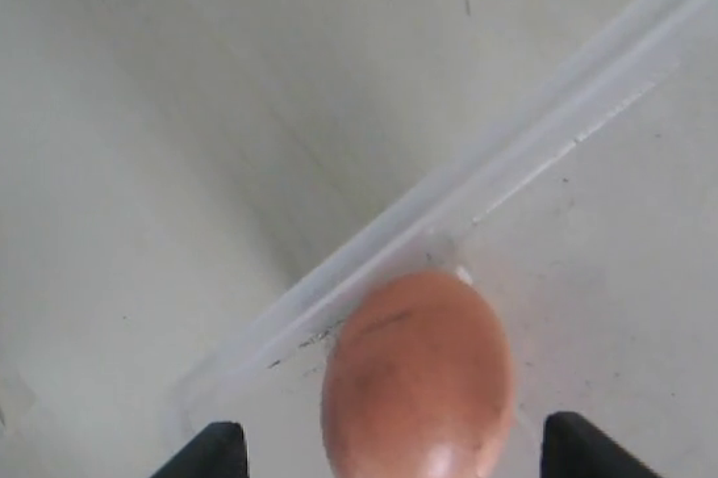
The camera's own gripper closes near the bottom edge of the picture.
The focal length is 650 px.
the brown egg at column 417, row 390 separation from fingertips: 0.015 m
